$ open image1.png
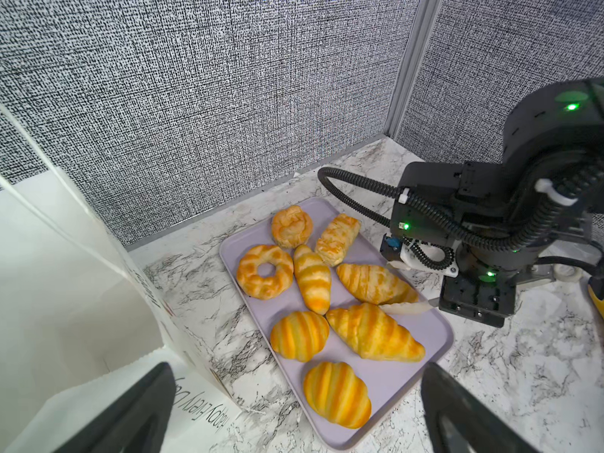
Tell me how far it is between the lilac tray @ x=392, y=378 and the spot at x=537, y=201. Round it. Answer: 30 cm
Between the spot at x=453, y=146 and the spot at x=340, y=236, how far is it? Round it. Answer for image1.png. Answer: 48 cm
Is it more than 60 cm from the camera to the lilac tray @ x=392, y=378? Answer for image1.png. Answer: no
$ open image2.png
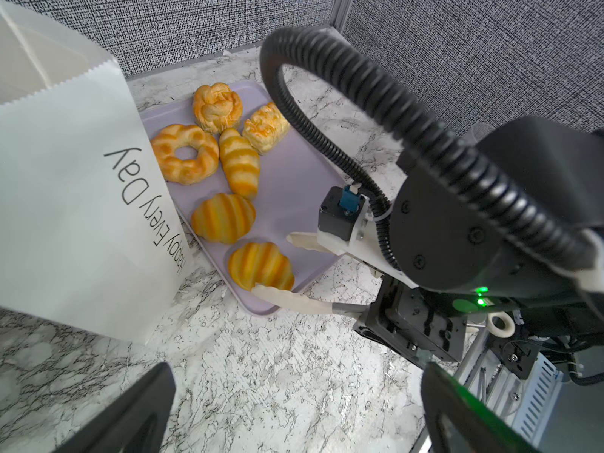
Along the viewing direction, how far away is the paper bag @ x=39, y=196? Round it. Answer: 11 cm
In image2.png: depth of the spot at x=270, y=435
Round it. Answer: 29 cm
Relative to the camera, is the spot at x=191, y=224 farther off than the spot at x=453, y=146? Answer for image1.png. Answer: no
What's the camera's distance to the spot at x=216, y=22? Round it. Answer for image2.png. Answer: 53 cm
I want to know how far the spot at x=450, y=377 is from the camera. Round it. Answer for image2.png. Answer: 8 cm
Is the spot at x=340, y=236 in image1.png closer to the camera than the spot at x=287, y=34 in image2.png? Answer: no
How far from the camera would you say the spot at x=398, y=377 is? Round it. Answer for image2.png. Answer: 35 cm
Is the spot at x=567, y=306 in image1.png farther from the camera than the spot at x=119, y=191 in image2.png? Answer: yes
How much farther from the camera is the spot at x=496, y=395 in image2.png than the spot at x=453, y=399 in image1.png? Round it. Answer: 31 cm
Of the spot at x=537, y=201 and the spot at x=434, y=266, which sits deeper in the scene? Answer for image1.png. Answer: the spot at x=434, y=266
